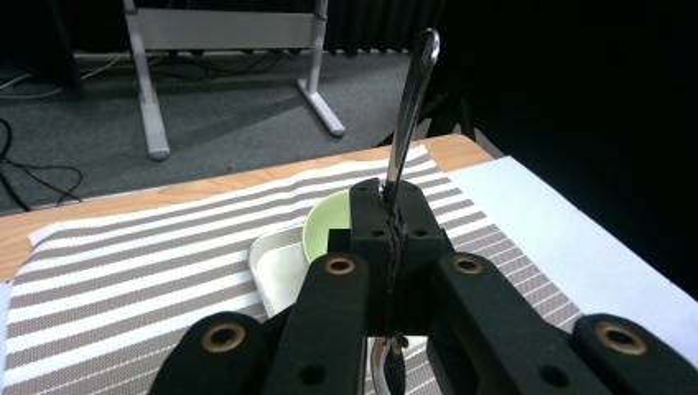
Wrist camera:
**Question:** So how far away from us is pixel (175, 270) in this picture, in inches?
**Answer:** 12.0

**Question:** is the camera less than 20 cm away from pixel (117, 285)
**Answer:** No

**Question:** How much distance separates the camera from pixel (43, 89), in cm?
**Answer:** 147.2

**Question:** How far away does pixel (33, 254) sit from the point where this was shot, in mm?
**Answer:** 296

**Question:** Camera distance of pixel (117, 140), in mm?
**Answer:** 1336

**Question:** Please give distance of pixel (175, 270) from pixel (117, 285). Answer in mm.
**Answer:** 43

